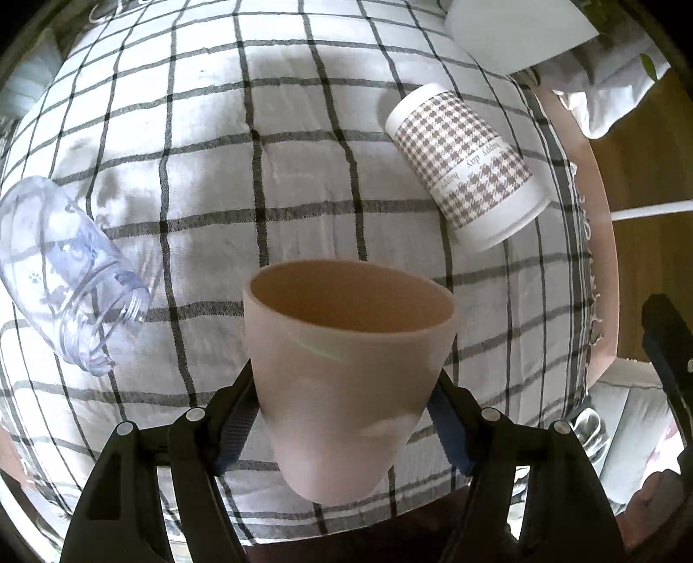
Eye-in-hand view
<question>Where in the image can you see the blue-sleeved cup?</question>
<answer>no blue-sleeved cup visible</answer>
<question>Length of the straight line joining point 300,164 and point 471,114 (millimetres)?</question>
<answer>105mm</answer>
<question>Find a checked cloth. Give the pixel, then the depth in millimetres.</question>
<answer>217,182, 133mm</answer>
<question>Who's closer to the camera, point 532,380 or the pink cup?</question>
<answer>the pink cup</answer>
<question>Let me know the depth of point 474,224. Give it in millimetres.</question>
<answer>126mm</answer>
